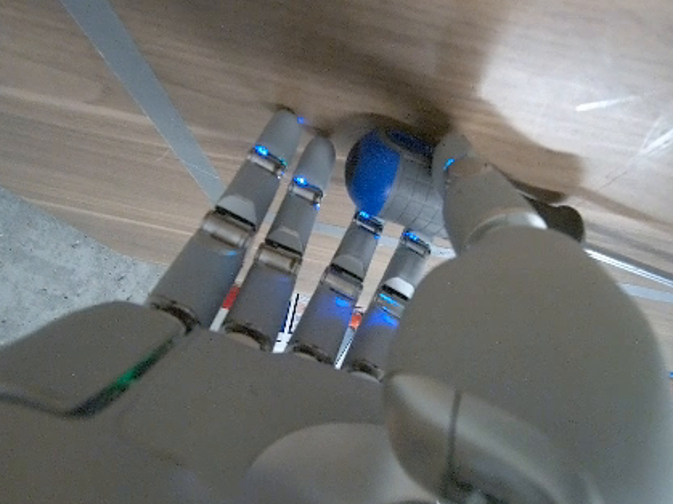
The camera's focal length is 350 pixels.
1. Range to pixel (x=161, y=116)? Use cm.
18.2 cm.
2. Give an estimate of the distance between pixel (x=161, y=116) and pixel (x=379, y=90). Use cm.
The distance is about 11.2 cm.
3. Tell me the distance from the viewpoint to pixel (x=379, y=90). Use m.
It's 0.131 m away.
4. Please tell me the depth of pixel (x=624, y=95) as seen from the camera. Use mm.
Approximately 106 mm.
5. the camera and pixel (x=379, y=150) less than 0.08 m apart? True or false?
False.
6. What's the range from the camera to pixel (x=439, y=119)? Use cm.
13.3 cm or so.
